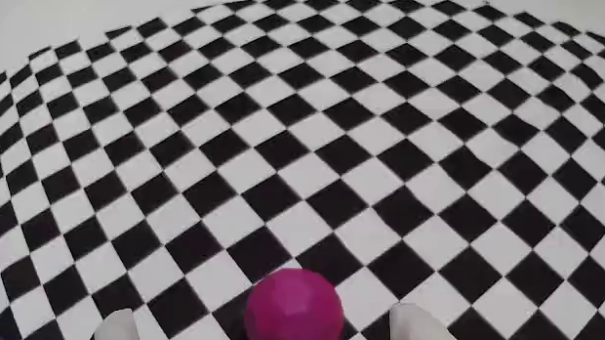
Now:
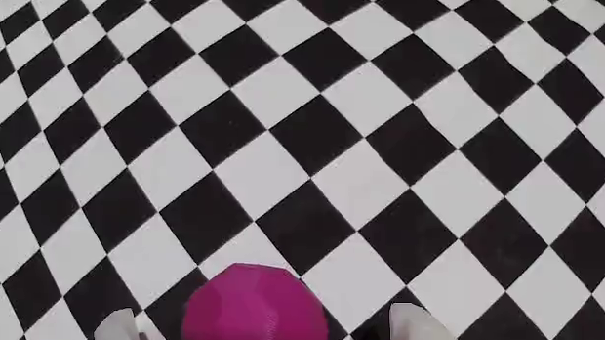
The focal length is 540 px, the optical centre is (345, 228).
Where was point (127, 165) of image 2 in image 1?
[201, 218]
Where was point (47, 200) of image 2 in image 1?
[133, 240]
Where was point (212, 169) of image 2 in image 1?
[265, 223]
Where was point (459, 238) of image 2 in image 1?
[436, 271]
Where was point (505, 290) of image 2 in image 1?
[471, 305]
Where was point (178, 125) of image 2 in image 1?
[239, 194]
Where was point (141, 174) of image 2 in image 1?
[211, 224]
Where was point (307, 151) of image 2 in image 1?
[331, 214]
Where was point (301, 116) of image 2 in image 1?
[327, 192]
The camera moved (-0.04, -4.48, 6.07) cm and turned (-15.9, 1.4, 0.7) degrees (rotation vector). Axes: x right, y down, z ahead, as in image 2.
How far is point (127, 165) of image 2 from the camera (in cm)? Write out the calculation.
Same point in image 1: (201, 218)
Lens distortion: too large to triangulate
Depth ~ 15.2 cm
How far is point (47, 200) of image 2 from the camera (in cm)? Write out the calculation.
Same point in image 1: (133, 240)
Lens distortion: too large to triangulate
Depth ~ 14.9 cm
